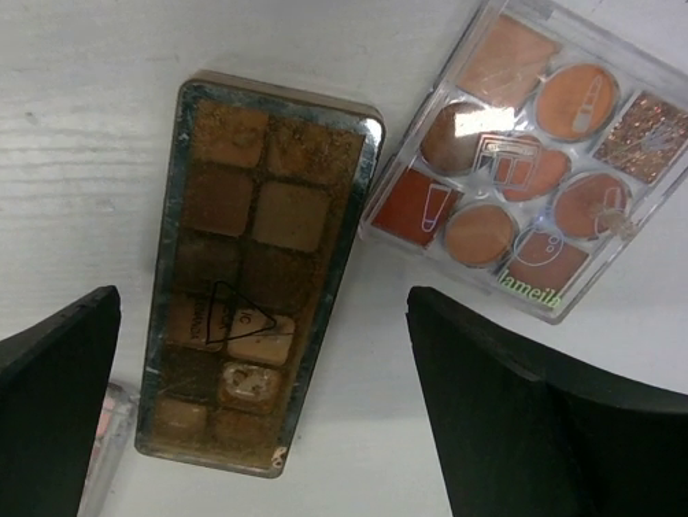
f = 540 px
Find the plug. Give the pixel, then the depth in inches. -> The camera can't see the plug from here.
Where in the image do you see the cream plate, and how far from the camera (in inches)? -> I can't answer that: there isn't a cream plate in the photo.
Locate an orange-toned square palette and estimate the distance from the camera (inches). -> 536,148, 5.4 in
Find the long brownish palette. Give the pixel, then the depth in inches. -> 258,346, 6.4 in
